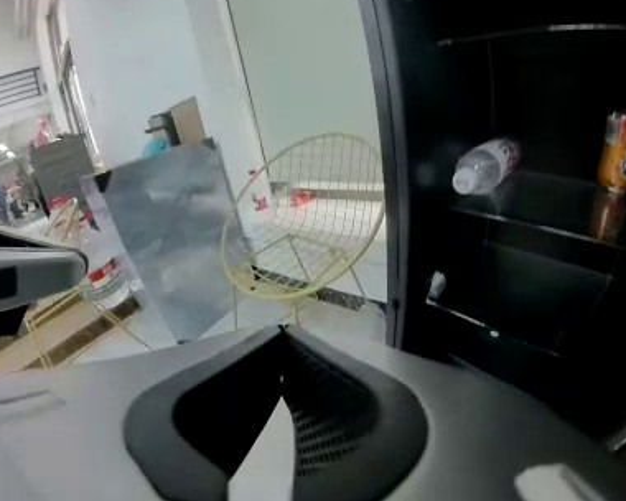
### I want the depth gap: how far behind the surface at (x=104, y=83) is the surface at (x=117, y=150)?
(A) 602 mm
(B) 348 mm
(B) 348 mm

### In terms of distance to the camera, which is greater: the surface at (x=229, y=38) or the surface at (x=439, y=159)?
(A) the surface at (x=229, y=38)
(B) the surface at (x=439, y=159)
(A) the surface at (x=229, y=38)

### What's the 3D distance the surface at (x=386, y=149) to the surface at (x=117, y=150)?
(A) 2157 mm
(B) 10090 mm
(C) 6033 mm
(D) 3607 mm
(A) 2157 mm

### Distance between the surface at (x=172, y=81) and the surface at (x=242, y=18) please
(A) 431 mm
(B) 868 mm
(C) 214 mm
(A) 431 mm

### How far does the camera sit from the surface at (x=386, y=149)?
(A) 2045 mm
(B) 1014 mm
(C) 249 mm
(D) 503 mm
(C) 249 mm

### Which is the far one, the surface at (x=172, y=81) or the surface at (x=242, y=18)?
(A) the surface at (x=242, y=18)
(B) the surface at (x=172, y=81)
(B) the surface at (x=172, y=81)

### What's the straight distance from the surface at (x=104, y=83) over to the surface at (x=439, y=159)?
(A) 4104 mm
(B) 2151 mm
(B) 2151 mm

